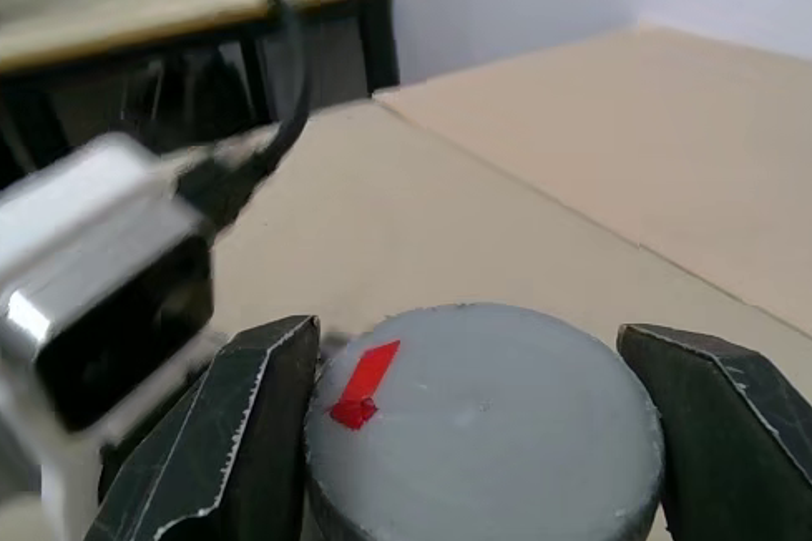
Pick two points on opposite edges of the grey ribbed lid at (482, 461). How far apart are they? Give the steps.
Actual size ≈ 4.4 cm
Edge pixels: (308, 461), (661, 461)
Apparent size = 661 − 308 = 353 px
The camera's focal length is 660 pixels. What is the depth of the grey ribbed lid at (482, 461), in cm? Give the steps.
Distance from the camera = focal length × actual size ÷ apparent size = 660 × 4.4 ÷ 353 = 8.2 cm
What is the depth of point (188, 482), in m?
0.06
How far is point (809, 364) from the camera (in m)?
0.32
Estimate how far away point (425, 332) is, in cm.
9.7
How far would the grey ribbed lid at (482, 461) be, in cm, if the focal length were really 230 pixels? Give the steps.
Distance from the camera = focal length × actual size ÷ apparent size = 230 × 4.4 ÷ 353 = 2.9 cm
